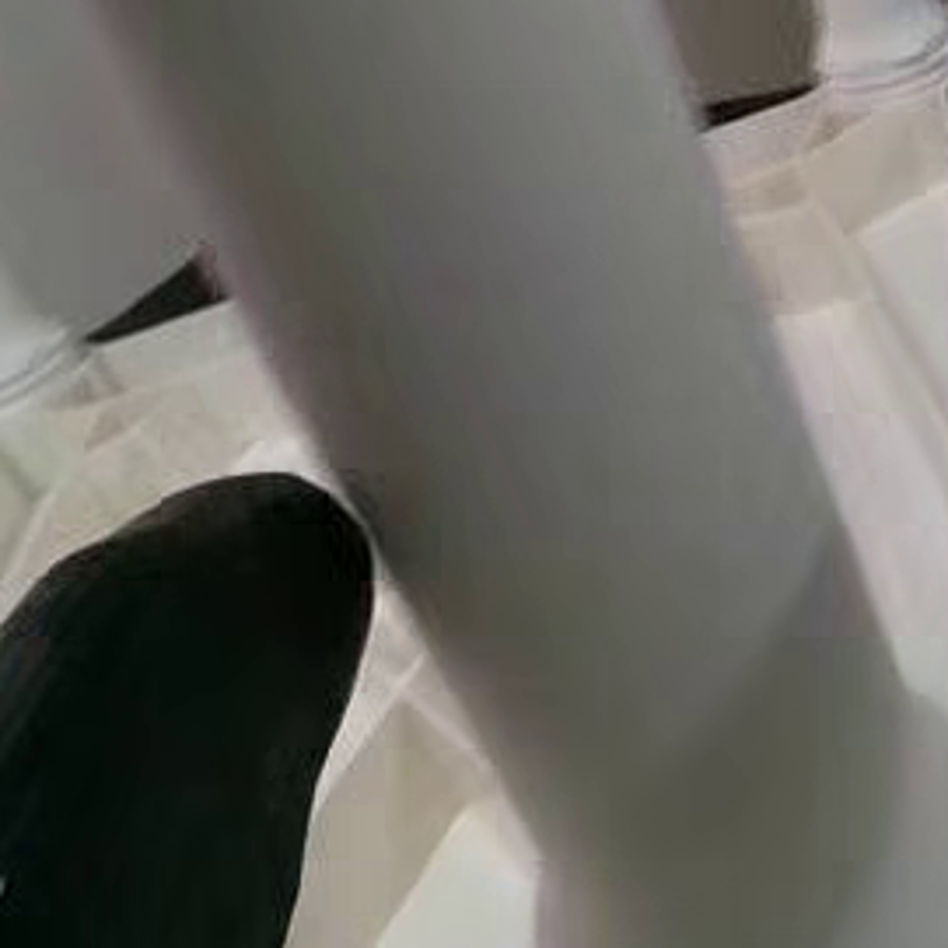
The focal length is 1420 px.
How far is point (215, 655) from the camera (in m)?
0.079
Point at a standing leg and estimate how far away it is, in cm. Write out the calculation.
Position in the image: (540, 425)
Opposite edges: (280, 384), (709, 163)
Apparent span = √((709 − 280)² + (384 − 163)²) = 483 px
Real span ≈ 2.9 cm
Depth = focal length × real span ÷ apparent span = 1420 × 2.9 ÷ 483 = 8.5 cm
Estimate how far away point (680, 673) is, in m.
0.088
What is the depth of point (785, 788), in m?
0.092
